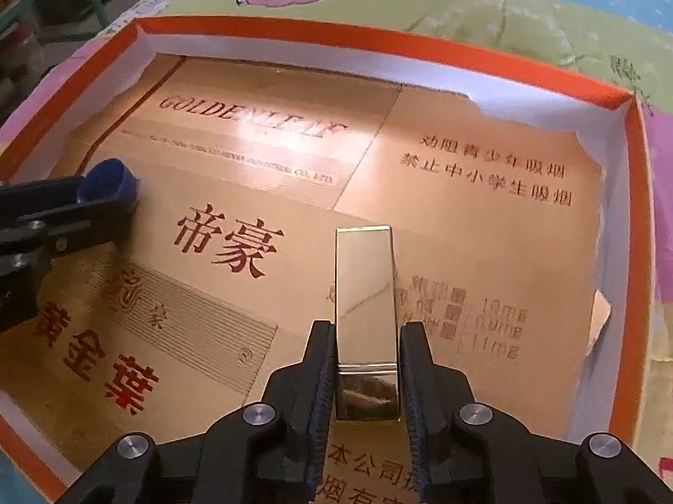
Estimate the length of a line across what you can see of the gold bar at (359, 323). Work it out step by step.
Real size: about 1.7 cm
Edges: (335, 323), (396, 323)
Size in pixels = 396 - 335 = 61 px
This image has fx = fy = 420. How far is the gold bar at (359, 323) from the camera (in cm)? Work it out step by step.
Depth = focal length * real size / size in pixels = 420 * 1.7 / 61 = 11.7 cm
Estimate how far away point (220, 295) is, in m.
0.144
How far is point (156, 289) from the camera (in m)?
0.147
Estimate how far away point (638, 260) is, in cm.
11.9
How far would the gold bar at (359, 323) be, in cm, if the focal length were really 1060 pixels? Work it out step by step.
Depth = focal length * real size / size in pixels = 1060 * 1.7 / 61 = 29.5 cm
